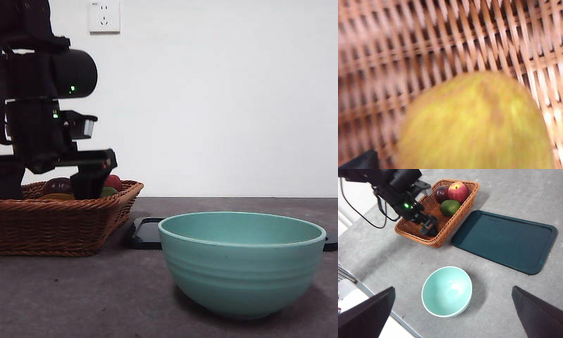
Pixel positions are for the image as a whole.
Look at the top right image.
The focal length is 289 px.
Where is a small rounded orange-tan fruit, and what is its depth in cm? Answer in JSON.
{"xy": [479, 157], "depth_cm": 9.0}
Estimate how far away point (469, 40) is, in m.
0.13
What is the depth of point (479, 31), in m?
0.13
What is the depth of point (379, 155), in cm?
14.0
